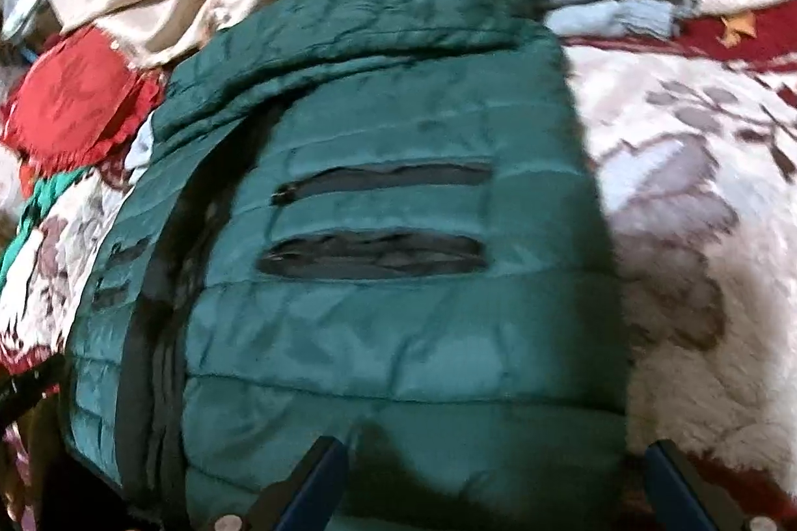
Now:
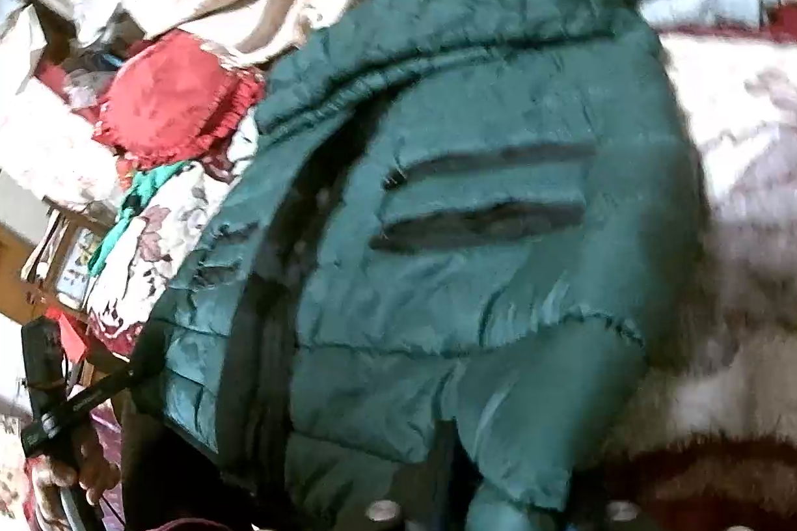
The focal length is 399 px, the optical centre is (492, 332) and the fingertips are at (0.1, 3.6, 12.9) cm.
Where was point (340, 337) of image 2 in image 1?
[231, 367]
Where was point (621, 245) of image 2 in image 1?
[526, 277]
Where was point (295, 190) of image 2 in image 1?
[183, 204]
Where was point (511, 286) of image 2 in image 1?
[408, 323]
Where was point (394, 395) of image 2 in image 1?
[292, 437]
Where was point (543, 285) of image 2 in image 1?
[443, 324]
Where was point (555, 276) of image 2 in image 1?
[455, 314]
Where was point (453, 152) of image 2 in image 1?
[346, 167]
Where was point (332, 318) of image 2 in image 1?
[221, 345]
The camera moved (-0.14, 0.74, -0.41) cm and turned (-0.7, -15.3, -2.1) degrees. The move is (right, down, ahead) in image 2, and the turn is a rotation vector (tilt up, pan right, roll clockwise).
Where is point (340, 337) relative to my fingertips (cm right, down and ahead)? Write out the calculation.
Match in image 1: (231, 367)
Lens distortion: too large to triangulate
Depth ≈ 18.3 cm
Right of the camera ≈ -7.4 cm
Down from the camera ≈ 0.3 cm
From the fingertips = (right, down, depth) − fingertips = (-7.4, 0.3, 18.3) − (0.1, 3.6, 12.9) = (-7.5, -3.3, 5.4) cm
Between the fingers? no
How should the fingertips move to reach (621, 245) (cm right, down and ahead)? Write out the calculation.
Match in image 1: (526, 277)
Lens distortion: too large to triangulate
Depth ≈ 11.2 cm
Right of the camera ≈ 3.8 cm
Down from the camera ≈ -2.6 cm
From the fingertips = (right, down, depth) − fingertips = (3.8, -2.6, 11.2) − (0.1, 3.6, 12.9) = (3.7, -6.2, -1.7) cm
Between the fingers? no
